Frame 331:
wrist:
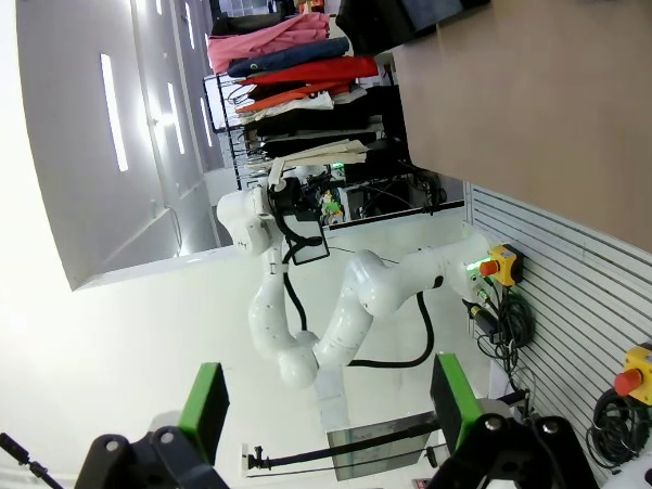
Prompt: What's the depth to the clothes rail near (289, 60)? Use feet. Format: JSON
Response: {"answer_ft": 6.4}

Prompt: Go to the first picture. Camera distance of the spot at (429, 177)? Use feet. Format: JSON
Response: {"answer_ft": 10.7}

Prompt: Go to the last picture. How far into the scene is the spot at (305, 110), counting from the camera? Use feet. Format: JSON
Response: {"answer_ft": 6.7}

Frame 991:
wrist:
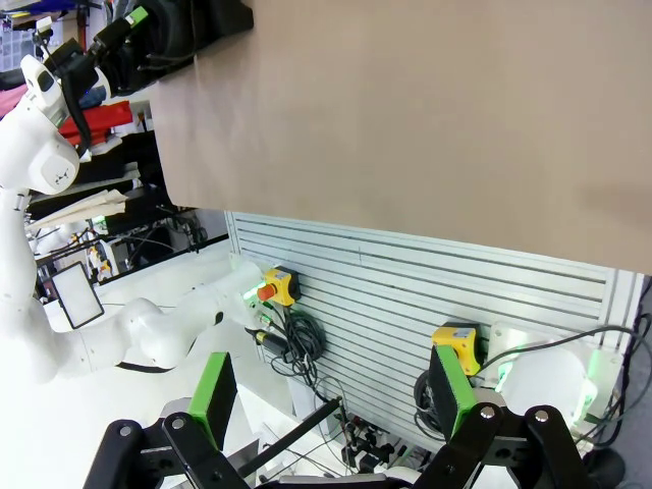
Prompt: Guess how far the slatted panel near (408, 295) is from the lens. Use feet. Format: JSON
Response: {"answer_ft": 2.3}

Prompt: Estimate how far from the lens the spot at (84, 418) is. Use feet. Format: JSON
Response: {"answer_ft": 4.6}

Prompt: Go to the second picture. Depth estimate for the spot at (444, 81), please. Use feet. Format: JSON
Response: {"answer_ft": 1.2}

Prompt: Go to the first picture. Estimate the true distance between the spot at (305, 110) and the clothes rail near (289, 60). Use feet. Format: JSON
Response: {"answer_ft": 0.9}

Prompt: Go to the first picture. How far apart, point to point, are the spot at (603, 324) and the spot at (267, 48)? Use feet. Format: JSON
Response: {"answer_ft": 6.7}

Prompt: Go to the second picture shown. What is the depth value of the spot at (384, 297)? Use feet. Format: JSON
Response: {"answer_ft": 2.5}

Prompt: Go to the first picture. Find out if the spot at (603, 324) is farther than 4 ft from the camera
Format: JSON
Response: {"answer": false}

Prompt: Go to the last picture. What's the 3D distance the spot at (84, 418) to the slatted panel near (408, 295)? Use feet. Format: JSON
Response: {"answer_ft": 5.5}

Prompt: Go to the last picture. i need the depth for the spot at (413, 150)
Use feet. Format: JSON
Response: {"answer_ft": 1.5}

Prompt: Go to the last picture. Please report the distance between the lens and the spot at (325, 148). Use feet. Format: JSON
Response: {"answer_ft": 1.8}

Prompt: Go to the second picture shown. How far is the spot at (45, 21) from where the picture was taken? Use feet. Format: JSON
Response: {"answer_ft": 1.2}

